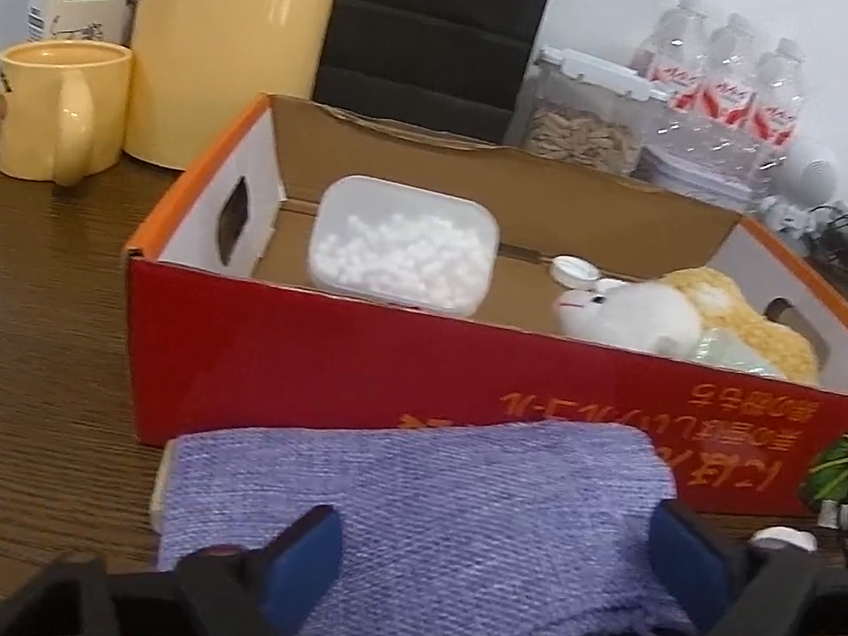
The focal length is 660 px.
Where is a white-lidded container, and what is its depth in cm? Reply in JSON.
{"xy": [387, 241], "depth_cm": 22.8}
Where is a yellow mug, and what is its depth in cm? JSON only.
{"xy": [59, 105], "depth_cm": 28.8}
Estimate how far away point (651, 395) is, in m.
0.212
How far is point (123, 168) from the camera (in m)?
0.376
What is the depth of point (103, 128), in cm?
34.5
